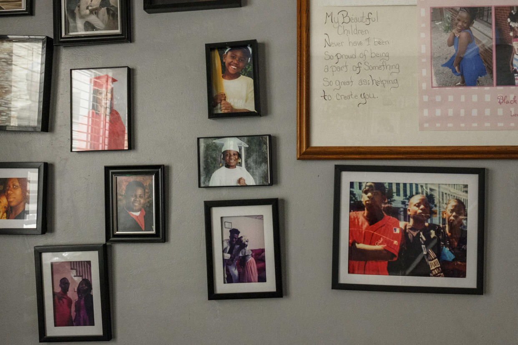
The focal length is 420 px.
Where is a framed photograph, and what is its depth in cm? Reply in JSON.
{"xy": [408, 229], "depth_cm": 88.9}
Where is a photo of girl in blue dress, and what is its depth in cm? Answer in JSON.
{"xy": [464, 45], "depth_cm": 88.3}
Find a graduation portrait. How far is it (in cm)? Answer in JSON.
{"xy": [235, 161], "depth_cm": 90.9}
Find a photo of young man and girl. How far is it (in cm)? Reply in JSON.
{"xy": [408, 229], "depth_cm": 88.9}
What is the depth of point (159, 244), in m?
0.93
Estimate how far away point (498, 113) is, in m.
0.88
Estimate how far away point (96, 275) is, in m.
0.93
